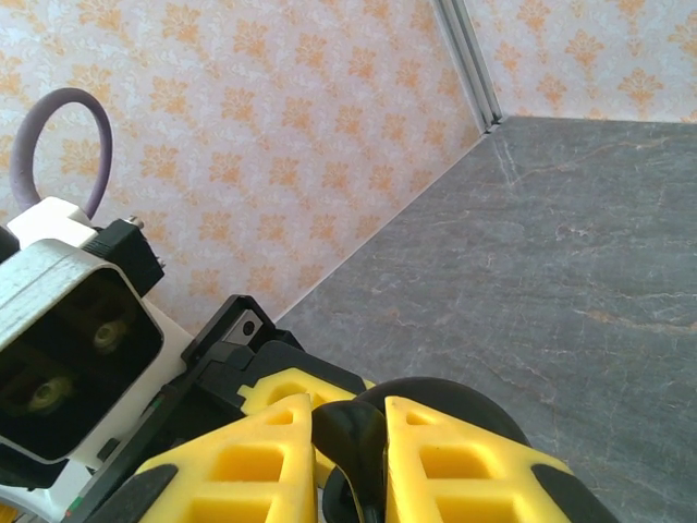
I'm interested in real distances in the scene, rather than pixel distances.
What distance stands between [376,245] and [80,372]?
604 millimetres

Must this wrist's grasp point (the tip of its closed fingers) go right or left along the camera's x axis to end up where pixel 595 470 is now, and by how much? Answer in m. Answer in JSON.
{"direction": "right", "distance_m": 0.184}

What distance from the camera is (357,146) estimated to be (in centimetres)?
75.0

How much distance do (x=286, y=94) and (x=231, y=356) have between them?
59.8 centimetres

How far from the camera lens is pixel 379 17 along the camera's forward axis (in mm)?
698

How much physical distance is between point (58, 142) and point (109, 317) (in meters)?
0.563

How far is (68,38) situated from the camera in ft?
1.694

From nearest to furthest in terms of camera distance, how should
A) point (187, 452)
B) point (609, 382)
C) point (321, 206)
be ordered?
point (187, 452)
point (609, 382)
point (321, 206)

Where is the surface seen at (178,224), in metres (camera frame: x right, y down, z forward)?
(-0.266, -0.050, 0.647)

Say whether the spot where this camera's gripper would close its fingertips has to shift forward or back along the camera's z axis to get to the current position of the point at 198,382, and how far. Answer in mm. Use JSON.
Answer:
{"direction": "forward", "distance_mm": 47}

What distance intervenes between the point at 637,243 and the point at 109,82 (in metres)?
0.663

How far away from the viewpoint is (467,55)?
0.771m

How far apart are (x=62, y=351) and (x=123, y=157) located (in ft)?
1.867

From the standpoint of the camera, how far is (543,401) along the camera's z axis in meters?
0.378

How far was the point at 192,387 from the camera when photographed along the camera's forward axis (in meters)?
0.141

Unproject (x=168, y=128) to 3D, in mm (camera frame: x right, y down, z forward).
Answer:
(-261, -184, 599)

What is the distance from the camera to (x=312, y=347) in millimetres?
598

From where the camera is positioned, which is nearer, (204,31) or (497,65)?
(204,31)

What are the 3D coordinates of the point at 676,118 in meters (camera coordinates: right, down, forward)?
(0.439, -0.189, 0.571)

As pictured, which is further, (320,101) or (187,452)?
(320,101)

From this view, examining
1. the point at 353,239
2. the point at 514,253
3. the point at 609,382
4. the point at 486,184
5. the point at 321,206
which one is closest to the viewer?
the point at 609,382

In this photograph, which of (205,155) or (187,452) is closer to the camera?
(187,452)

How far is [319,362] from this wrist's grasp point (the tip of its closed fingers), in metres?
0.046

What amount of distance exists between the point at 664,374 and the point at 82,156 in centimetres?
69.1

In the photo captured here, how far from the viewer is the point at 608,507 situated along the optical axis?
0.302m

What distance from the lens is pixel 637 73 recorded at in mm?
574

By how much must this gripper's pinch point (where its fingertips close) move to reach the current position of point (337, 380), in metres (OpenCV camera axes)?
(-0.005, 0.003, 0.039)
